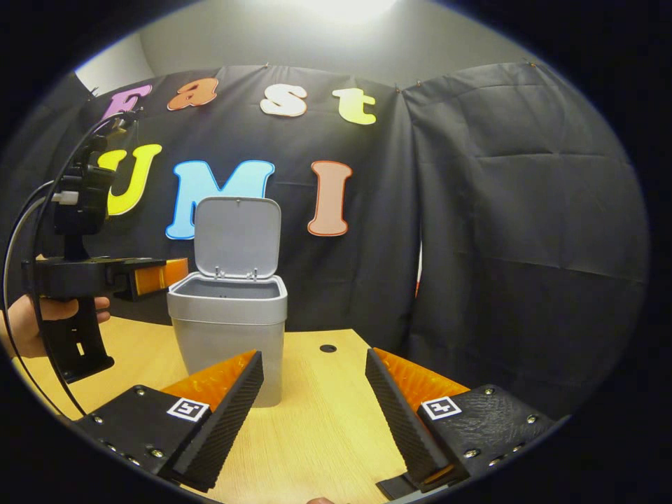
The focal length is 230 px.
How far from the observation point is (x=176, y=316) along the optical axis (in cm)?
27.2

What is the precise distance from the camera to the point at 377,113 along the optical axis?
2.638 ft

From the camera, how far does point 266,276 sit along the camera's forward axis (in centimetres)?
49.4

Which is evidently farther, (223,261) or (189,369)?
(223,261)

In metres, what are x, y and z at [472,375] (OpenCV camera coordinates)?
(0.475, 0.457, 0.533)

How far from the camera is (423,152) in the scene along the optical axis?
77.0 cm

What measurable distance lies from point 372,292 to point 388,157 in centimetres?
62.2

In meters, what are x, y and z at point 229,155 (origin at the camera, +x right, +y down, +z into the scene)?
(-0.348, -0.378, 0.626)

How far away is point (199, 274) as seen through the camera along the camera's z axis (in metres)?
0.444

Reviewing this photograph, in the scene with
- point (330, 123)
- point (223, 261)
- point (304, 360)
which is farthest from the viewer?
point (330, 123)

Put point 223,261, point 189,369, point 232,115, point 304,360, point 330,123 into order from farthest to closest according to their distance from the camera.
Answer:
point 330,123 → point 232,115 → point 304,360 → point 223,261 → point 189,369

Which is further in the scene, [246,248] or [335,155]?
[335,155]

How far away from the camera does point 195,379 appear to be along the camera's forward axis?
8.5cm

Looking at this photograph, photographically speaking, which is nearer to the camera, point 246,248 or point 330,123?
point 246,248

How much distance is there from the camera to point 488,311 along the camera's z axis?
550mm

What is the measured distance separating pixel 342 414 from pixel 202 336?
315 mm

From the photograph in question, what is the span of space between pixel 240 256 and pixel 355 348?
49.1 centimetres

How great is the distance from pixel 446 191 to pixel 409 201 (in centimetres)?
15.5

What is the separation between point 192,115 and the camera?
55.6 cm

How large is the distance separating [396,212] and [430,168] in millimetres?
246

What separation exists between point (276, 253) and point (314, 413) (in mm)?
403

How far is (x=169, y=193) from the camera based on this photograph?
56.4 centimetres

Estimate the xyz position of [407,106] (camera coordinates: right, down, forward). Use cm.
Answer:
(36.4, -79.4, 81.7)
